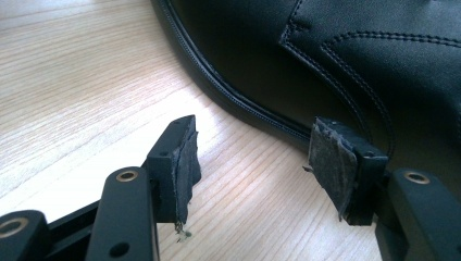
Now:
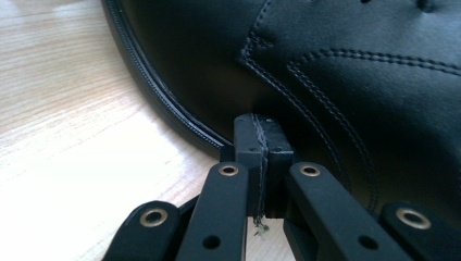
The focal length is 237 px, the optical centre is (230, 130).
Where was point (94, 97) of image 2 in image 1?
[144, 75]
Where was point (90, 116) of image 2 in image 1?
[143, 91]
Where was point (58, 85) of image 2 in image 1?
[114, 65]
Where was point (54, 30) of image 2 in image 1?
[106, 18]
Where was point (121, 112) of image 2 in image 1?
[168, 88]
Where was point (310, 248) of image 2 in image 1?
on the gripper
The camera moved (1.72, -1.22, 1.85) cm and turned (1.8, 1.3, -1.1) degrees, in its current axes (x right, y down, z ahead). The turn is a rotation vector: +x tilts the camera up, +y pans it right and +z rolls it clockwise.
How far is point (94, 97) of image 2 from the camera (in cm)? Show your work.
Same point in image 1: (144, 75)
Lens distortion: small
Without the rotation = (144, 75) rotated by (-1.8, -1.3, 1.1) degrees = (139, 81)
Shift in x = 139 - 94 = 45 px
Pixels from centre = 139 - 230 = -91 px
Depth = (focal length * move right - pixels from centre * move ahead) / shift = (237 * 1.72 - (-91) * 1.85) / 45 = (407.64 - (-168.35)) / 45 = 575.99 / 45 = 12.8 cm
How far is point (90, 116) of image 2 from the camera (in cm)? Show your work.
Same point in image 1: (143, 91)
Lens distortion: small
Without the rotation = (143, 91) rotated by (-1.8, -1.3, 1.1) degrees = (138, 97)
Shift in x = 138 - 90 = 48 px
Pixels from centre = 138 - 230 = -92 px
Depth = (focal length * move right - pixels from centre * move ahead) / shift = (237 * 1.72 - (-92) * 1.85) / 48 = (407.64 - (-170.2)) / 48 = 577.84 / 48 = 12.0 cm
